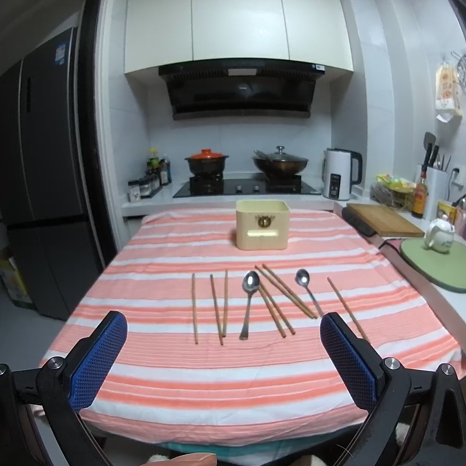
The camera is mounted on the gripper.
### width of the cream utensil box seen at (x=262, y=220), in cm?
15.9 cm

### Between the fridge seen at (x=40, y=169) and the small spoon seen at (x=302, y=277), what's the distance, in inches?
52.1 in

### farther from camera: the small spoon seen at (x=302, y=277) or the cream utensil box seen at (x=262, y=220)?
the cream utensil box

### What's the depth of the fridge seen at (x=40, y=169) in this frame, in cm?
90.4 cm

